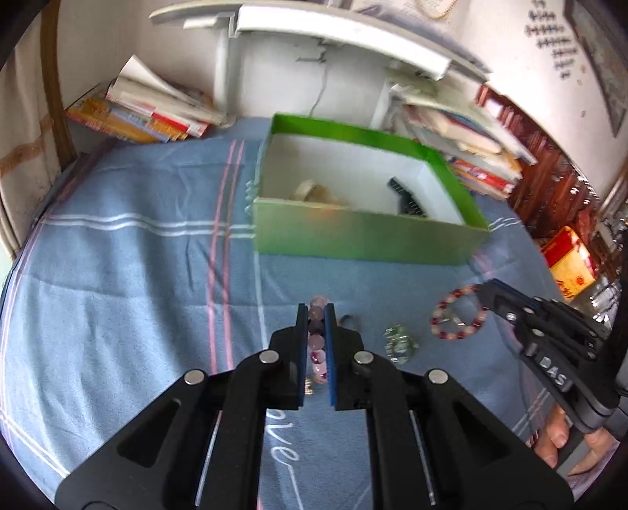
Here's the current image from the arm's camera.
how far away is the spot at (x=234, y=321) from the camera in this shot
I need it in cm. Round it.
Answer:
20 cm
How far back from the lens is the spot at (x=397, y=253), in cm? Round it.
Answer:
26 cm
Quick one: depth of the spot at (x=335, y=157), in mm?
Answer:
373 mm
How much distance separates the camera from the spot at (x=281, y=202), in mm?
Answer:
193 mm
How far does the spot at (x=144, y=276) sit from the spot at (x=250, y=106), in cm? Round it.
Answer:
45 cm
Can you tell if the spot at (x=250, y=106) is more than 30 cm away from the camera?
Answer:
Yes
